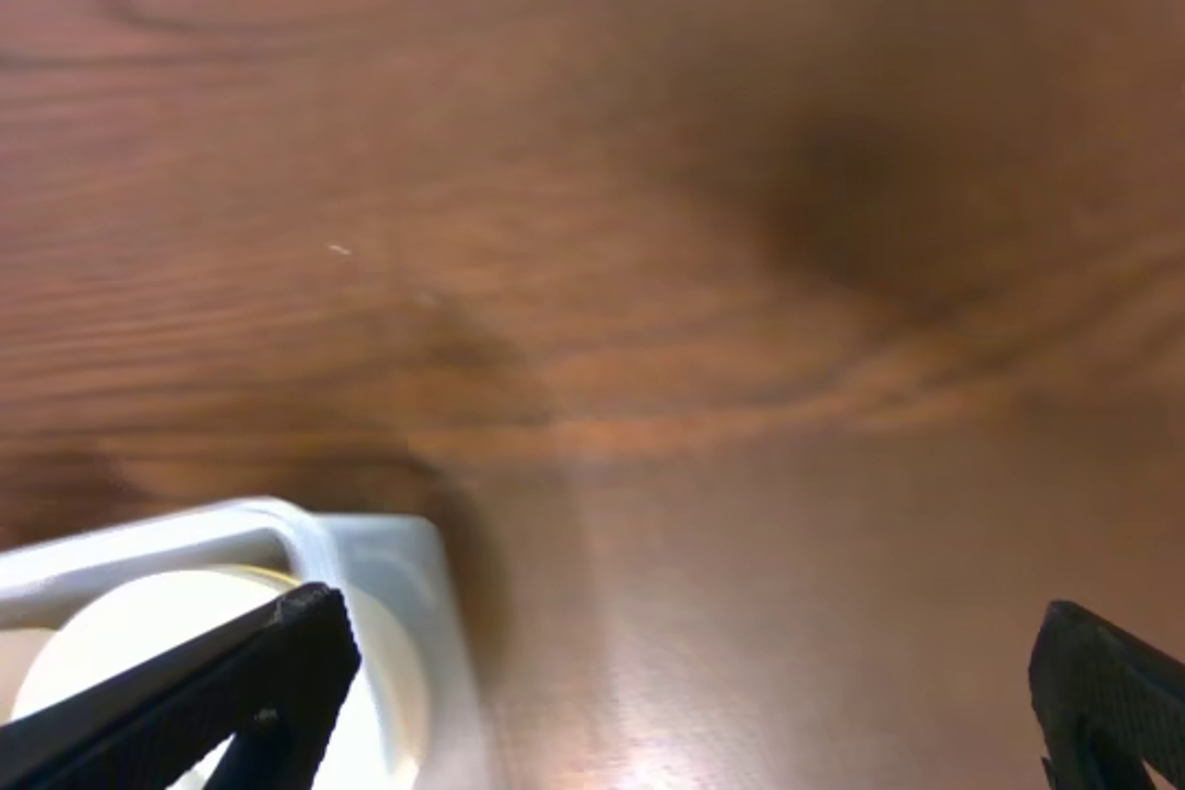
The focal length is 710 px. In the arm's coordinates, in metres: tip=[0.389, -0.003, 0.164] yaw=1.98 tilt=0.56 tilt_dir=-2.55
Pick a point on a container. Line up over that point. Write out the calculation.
Container: pixel (407, 558)
Where the gripper would land: (738, 543)
Gap right in the image ≈ -0.131 m
Gap up in the image ≈ -0.008 m
Image right, in the arm's axes = (cos(yaw), sin(yaw)) = (cos(1.98), sin(1.98)) = (-0.398, 0.917)
Image up, in the arm's axes = (-sin(yaw), cos(yaw)) = (-0.917, -0.398)
Move = gap right × image right + gap up × image up = -0.131 × (-0.398, 0.917) + (-0.008) × (-0.917, -0.398) = (0.059, -0.117) m
Target = tip + move = (0.389, -0.003) + (0.059, -0.117) = (0.448, -0.120) m
Length of the move = √(0.059² + (-0.117)²) = 0.131 m
Lined up already (within 0.02 m)? 0.131 ≥ 0.02, so no
